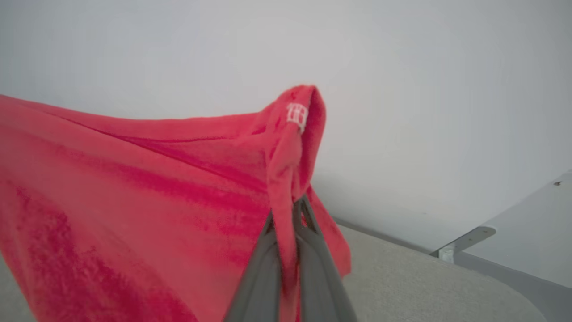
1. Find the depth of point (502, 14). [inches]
8 inches
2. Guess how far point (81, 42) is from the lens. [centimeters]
38 centimeters
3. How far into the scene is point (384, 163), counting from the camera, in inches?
16 inches
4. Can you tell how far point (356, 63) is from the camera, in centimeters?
29 centimeters
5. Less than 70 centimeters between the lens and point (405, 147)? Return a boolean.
true
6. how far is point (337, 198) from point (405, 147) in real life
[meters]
0.21 meters
